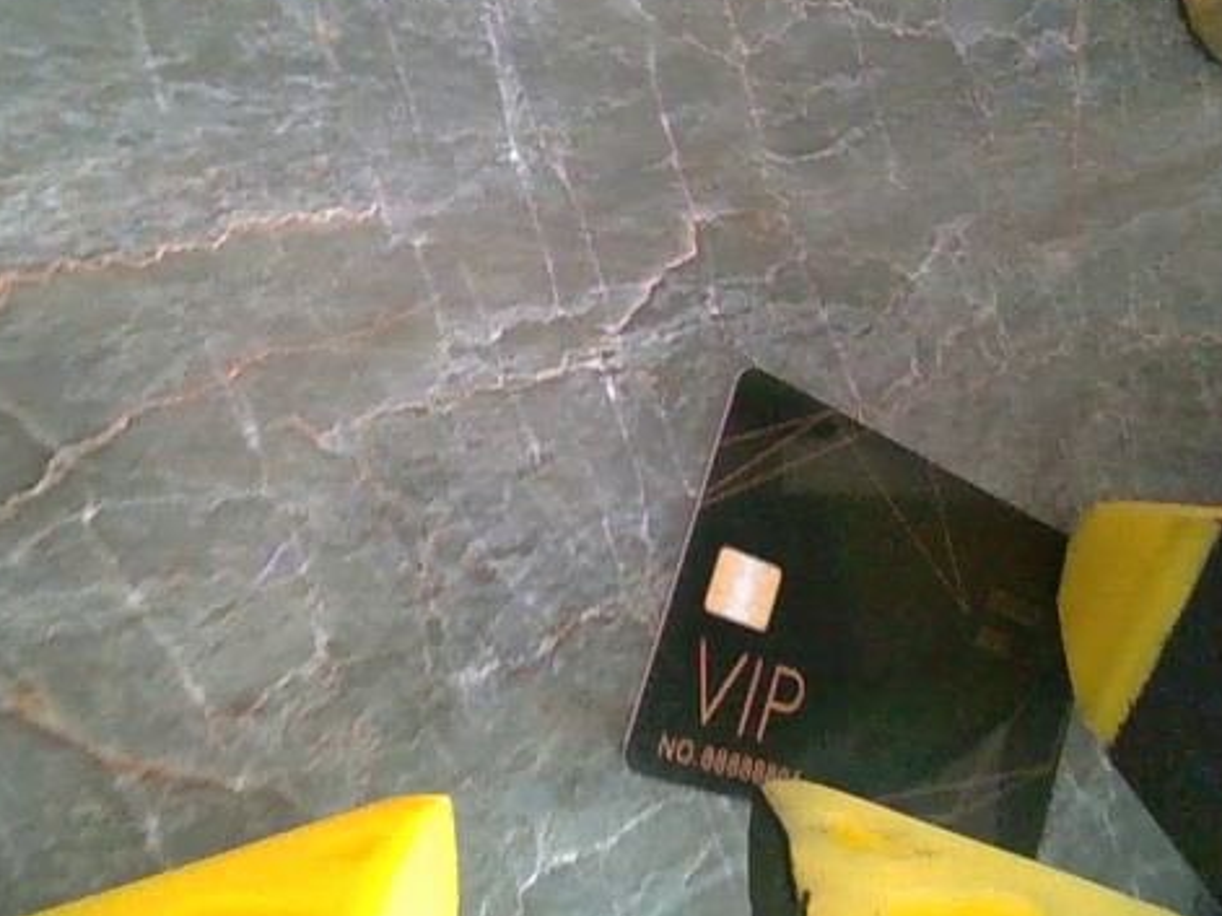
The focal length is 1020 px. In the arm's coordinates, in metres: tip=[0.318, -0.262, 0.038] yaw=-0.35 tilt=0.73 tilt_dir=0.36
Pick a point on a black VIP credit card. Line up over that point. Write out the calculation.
Black VIP credit card: pixel (862, 634)
Where the gripper would land: (478, 772)
Gap right in the picture ≈ 0.059 m
Gap up in the picture ≈ 0.010 m
Picture right, in the arm's axes = (cos(yaw), sin(yaw)) = (cos(-0.35), sin(-0.35)) = (0.939, -0.343)
Picture up, in the arm's axes = (-sin(yaw), cos(yaw)) = (0.343, 0.939)
Move = gap right × picture right + gap up × picture up = 0.059 × (0.939, -0.343) + 0.010 × (0.343, 0.939) = (0.059, -0.011) m
Target = tip + move = (0.318, -0.262) + (0.059, -0.011) = (0.377, -0.273) m
Distance to move = √(0.059² + (-0.011)²) = 0.060 m
Lined up before the move (within 0.02 m)? 0.060 ≥ 0.02, so no
